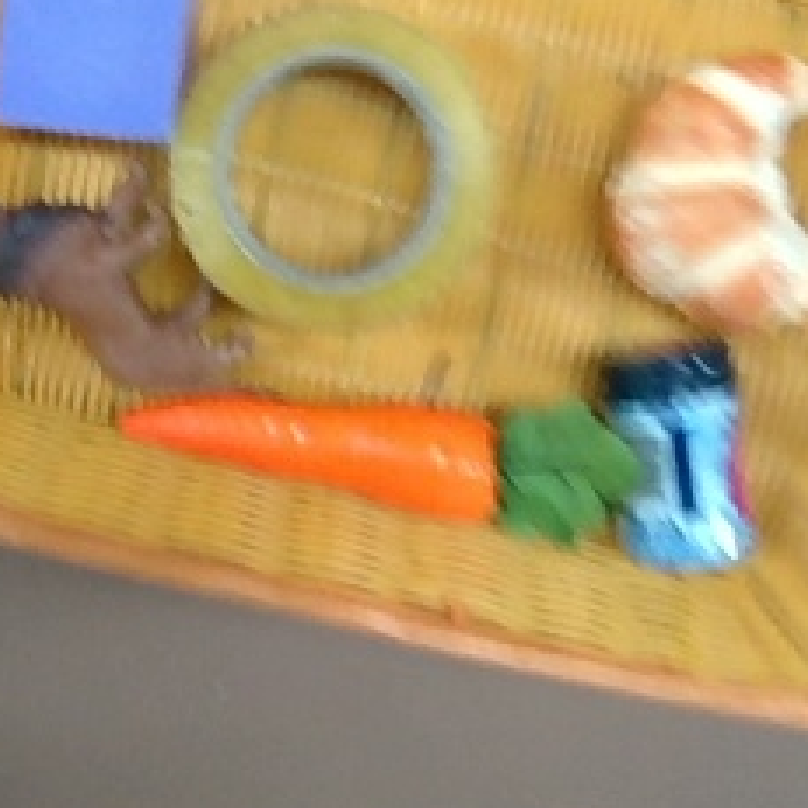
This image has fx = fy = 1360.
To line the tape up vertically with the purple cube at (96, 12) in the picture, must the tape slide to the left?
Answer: yes
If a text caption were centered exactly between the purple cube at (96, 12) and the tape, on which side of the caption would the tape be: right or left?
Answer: right
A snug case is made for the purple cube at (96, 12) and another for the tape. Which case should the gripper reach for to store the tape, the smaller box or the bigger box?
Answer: the bigger box
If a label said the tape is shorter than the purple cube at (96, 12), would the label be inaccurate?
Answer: yes
